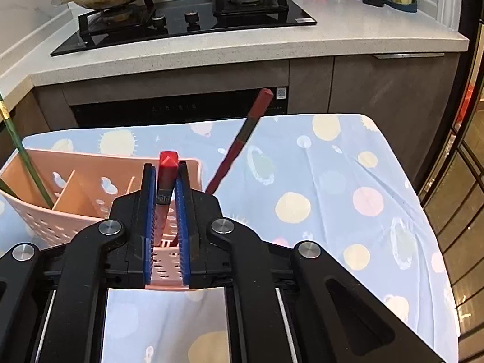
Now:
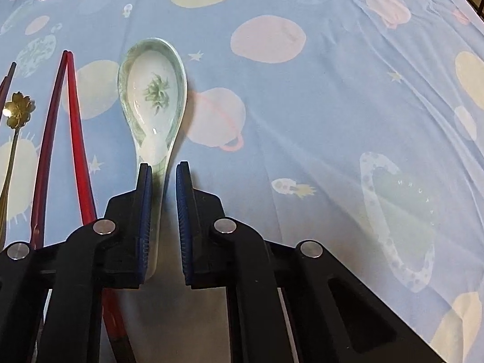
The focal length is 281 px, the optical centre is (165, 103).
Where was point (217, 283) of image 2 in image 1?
on the gripper
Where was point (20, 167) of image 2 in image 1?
out of view
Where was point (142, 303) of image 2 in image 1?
out of view
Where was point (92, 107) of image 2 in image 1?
out of view
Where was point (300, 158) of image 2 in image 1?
out of view
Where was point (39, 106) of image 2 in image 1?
out of view
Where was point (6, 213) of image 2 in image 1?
out of view
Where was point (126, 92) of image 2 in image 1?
out of view
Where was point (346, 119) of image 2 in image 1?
out of view
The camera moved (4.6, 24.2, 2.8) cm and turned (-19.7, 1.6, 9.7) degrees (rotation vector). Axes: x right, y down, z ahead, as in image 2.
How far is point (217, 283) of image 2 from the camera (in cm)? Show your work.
Match in image 1: it moves with the camera, so can't triangulate
Depth ≈ 6.3 cm
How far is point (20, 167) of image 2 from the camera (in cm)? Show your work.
Match in image 1: out of view, so can't triangulate
Depth ≈ 16.4 cm
